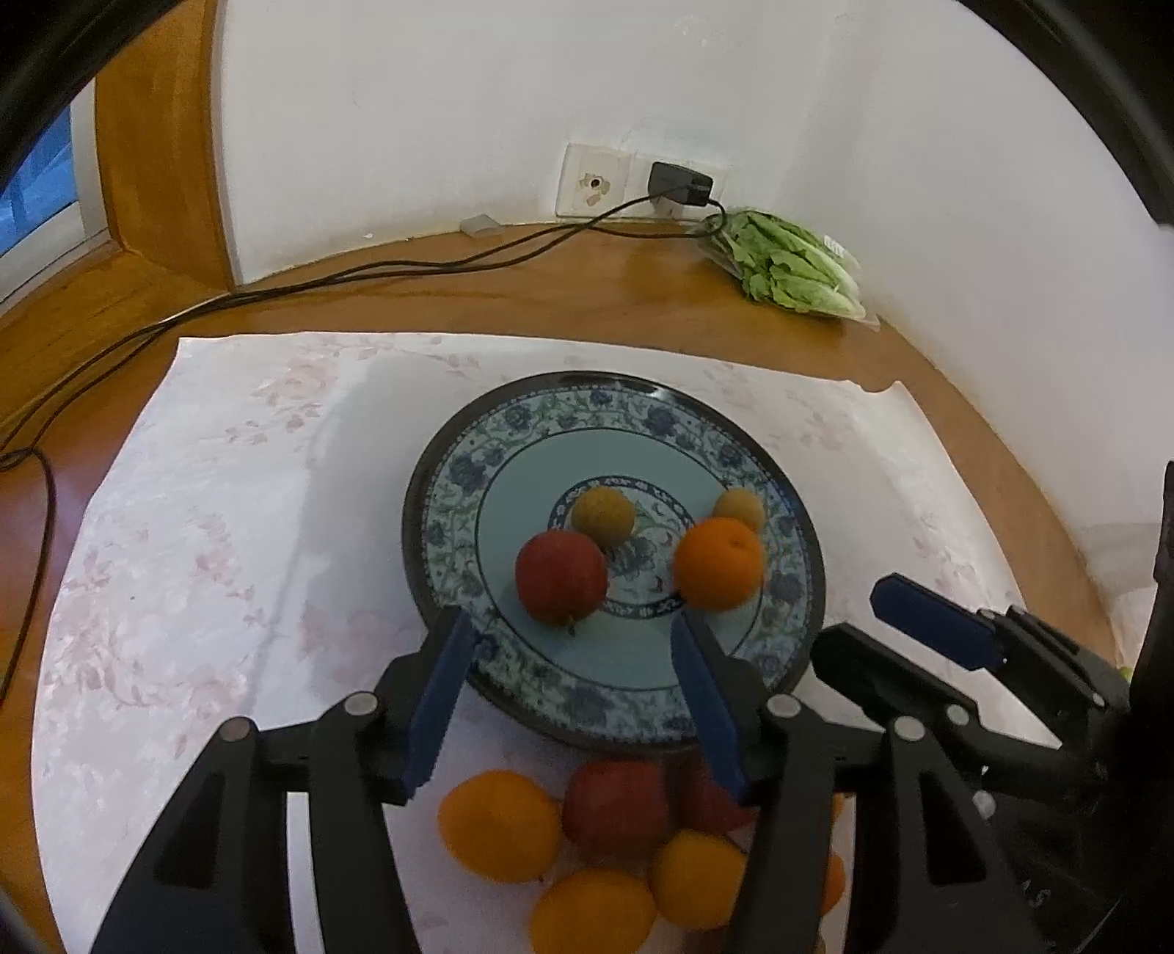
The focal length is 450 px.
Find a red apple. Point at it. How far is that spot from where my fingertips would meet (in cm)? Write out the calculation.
Where the fingertips would meet: at (566, 619), depth ~ 13.1 cm
Red apple: at (560, 571), depth ~ 14.0 cm
Ahead = object depth - fingertip depth = 14.0 - 13.1 = 0.9 cm
Right of the fingertips ~ -0.2 cm
Down from the fingertips ~ -1.3 cm
Straight-line distance = sqrt(ahead**2 + right**2 + down**2) = sqrt(0.9**2 + (-0.2)**2 + (-1.3)**2) = 1.6 cm
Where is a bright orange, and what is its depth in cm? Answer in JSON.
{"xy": [499, 823], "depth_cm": 9.3}
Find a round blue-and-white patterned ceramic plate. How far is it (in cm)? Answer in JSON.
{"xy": [503, 472], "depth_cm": 18.9}
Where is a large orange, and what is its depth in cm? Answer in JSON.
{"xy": [719, 561], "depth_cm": 15.0}
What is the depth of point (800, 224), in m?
0.548
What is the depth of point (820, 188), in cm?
48.5
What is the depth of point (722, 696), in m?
0.079
